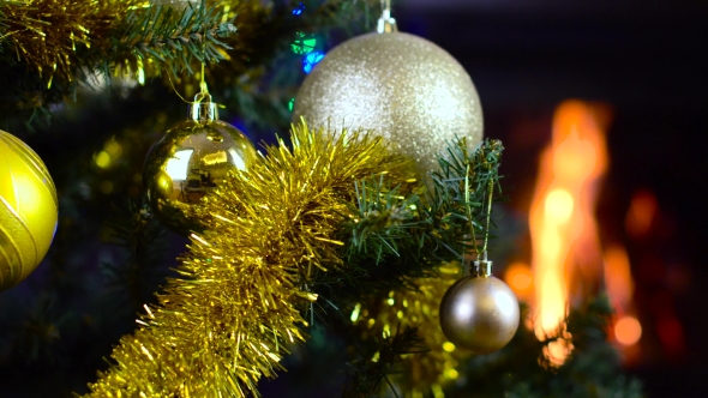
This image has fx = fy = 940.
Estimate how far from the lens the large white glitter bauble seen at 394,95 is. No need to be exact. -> 49 cm.
